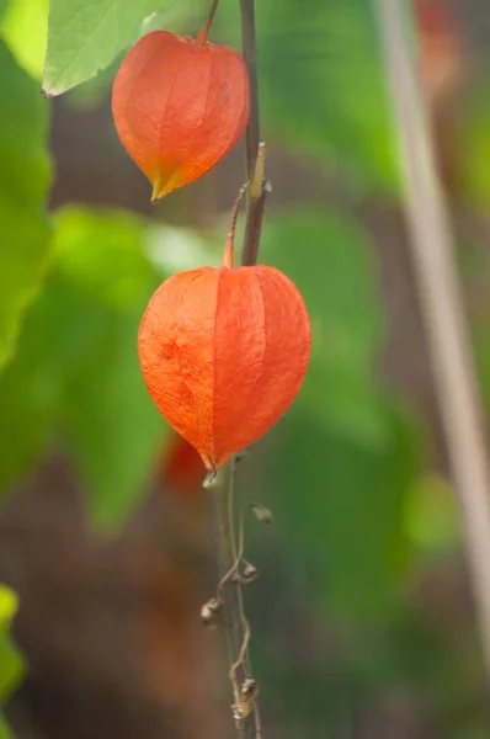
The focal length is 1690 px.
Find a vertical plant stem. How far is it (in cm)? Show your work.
Pixel: (233, 590)
Endpoints: (223, 467), (245, 738)
Size in pixels = √((245 − 223)² + (738 − 467)²) = 272 px
True size ≈ 7.2 cm
Distance from the camera = focal length × true size / size in pixels = 1690 × 7.2 / 272 = 44.7 cm
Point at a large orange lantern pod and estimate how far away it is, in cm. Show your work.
Pixel: (224, 355)
Endpoints: (207, 468), (229, 251)
Size in pixels = √((229 − 207)² + (468 − 251)²) = 218 px
True size ≈ 5.3 cm
Distance from the camera = focal length × true size / size in pixels = 1690 × 5.3 / 218 = 41.1 cm
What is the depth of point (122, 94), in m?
0.416
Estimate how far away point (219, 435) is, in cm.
40.9
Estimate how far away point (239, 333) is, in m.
0.406
